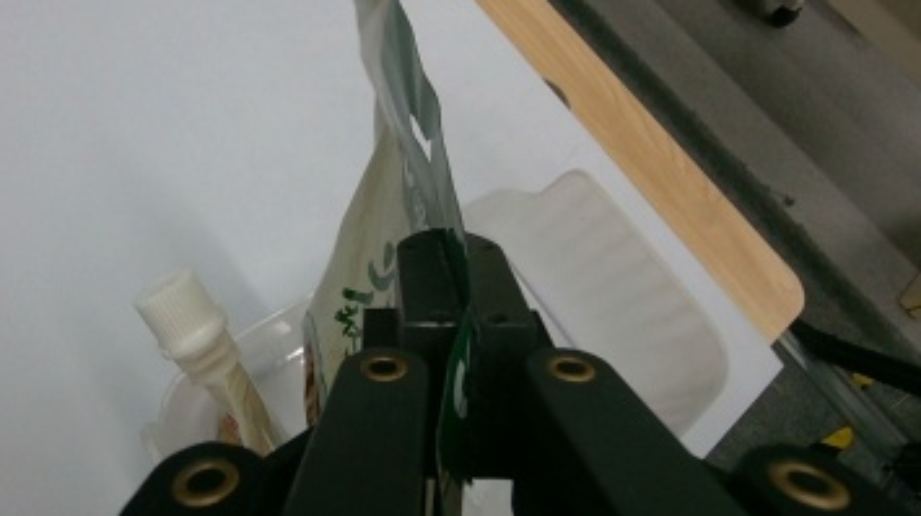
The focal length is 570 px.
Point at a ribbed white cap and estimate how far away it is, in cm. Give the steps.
Pixel: (180, 312)
Edge pixels: (159, 281), (202, 346)
Span in pixels = √((202 − 159)² + (346 − 281)²) = 78 px
True span ≈ 2.0 cm
Distance = focal length × true span / span in pixels = 570 × 2.0 / 78 = 14.6 cm
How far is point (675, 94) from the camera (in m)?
1.365
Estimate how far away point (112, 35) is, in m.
0.360
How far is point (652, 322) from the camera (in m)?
0.293
